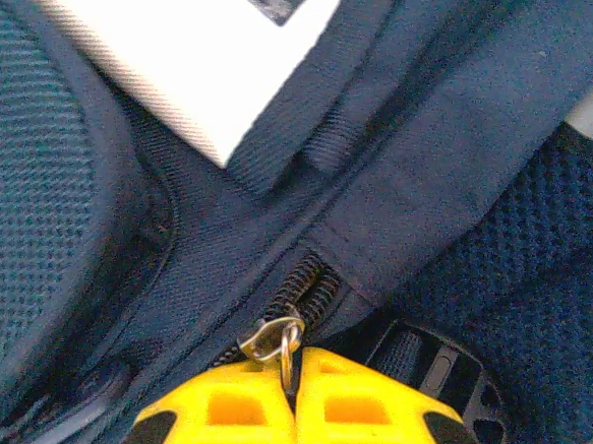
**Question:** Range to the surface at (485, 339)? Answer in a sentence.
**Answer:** Looking through the camera, the surface at (485, 339) is about 9.6 centimeters away.

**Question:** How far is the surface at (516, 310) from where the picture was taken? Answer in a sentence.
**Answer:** The surface at (516, 310) is at a depth of 9.4 centimeters.

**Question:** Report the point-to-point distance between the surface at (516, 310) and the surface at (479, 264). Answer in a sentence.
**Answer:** The distance of the surface at (516, 310) from the surface at (479, 264) is about 1.4 centimeters.

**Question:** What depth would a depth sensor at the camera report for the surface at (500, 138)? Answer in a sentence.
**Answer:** The surface at (500, 138) lies at roughly 8.5 centimeters from the camera.

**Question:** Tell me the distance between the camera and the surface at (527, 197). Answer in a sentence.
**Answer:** In camera coordinates, the surface at (527, 197) has a depth of 9.1 centimeters.

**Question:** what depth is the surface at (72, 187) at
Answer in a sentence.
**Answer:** From the lens, the surface at (72, 187) is about 8.4 centimeters away.

